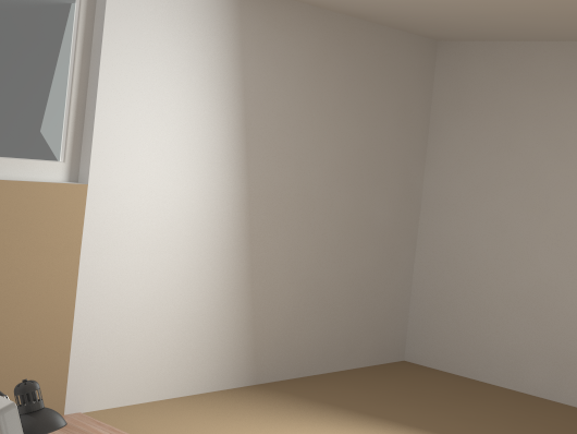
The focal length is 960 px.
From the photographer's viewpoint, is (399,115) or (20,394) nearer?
(20,394)

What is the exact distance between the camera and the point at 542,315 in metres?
7.10

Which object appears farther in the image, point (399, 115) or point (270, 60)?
point (399, 115)

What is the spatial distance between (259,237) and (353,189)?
1.02 m

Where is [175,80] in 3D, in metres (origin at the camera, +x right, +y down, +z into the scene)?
(-0.68, -0.83, 5.76)

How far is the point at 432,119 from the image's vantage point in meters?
7.77

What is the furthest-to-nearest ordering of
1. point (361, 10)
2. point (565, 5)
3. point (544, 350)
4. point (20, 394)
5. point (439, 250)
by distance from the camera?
point (439, 250) > point (544, 350) > point (361, 10) > point (565, 5) > point (20, 394)

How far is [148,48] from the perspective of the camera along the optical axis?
5585 millimetres

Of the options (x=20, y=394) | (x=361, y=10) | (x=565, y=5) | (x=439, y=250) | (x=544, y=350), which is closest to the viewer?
(x=20, y=394)

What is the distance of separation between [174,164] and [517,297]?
9.67ft

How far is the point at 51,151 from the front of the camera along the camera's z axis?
17.5 ft

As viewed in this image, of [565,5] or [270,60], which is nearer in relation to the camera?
[565,5]

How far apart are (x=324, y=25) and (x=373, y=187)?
1.35 metres

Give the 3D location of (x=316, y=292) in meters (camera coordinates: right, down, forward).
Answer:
(0.20, 0.55, 7.00)

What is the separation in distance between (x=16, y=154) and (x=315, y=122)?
7.56ft

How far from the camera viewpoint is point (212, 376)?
20.7 feet

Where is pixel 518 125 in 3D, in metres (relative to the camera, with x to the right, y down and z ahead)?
(1.76, -0.69, 7.25)

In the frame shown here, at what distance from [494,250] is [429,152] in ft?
3.25

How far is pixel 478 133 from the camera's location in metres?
7.48

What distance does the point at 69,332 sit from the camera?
5.44 meters

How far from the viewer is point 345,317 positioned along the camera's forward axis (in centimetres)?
728

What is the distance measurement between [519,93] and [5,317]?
4.15 m

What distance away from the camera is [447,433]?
5.91 meters
